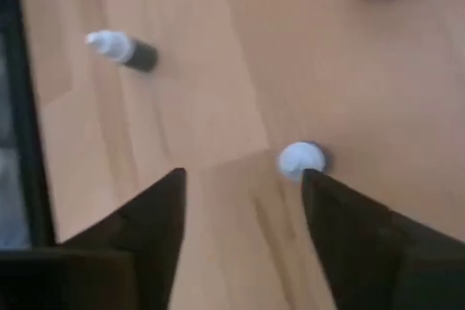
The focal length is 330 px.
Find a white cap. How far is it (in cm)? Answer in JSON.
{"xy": [113, 45], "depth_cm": 18.6}
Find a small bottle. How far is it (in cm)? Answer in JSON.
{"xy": [135, 55], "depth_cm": 20.2}
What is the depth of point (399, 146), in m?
0.15
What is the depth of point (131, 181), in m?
0.22
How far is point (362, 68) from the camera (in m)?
0.16
